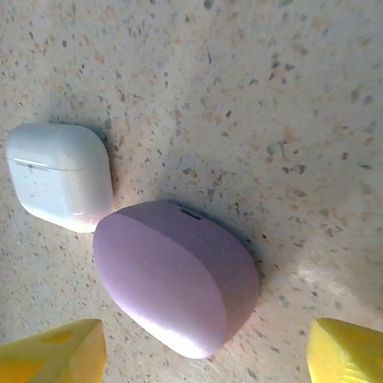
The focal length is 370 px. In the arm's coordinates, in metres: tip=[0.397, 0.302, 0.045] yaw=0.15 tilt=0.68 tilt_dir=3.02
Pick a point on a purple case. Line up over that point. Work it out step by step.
Purple case: pixel (176, 287)
Going straight down, the gripper lands at: (231, 316)
Error right in the image ≈ -0.016 m
Error up in the image ≈ 0.006 m
Image right, in the arm's axes = (cos(yaw), sin(yaw)) = (cos(0.15), sin(0.15)) = (0.989, 0.149)
Image up, in the arm's axes = (-sin(yaw), cos(yaw)) = (-0.149, 0.989)
Move = error right · image right + error up · image up = -0.016 · (0.989, 0.149) + 0.006 · (-0.149, 0.989) = (-0.017, 0.004) m
Target = tip + move = (0.397, 0.302) + (-0.017, 0.004) = (0.380, 0.306) m
Length of the move = √((-0.017)² + 0.004²) = 0.017 m
Lined up already (within 0.02 m)? 0.017 < 0.02, so yes
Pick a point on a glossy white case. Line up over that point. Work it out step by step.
Glossy white case: pixel (60, 174)
Going straight down, the gripper lands at: (231, 316)
Error right in the image ≈ -0.077 m
Error up in the image ≈ 0.032 m
Image right, in the arm's axes = (cos(yaw), sin(yaw)) = (cos(0.15), sin(0.15)) = (0.989, 0.149)
Image up, in the arm's axes = (-sin(yaw), cos(yaw)) = (-0.149, 0.989)
Move = error right · image right + error up · image up = -0.077 · (0.989, 0.149) + 0.032 · (-0.149, 0.989) = (-0.081, 0.020) m
Target = tip + move = (0.397, 0.302) + (-0.081, 0.020) = (0.316, 0.322) m
Length of the move = √((-0.081)² + 0.020²) = 0.083 m
Lined up already (within 0.02 m)? 0.083 ≥ 0.02, so no
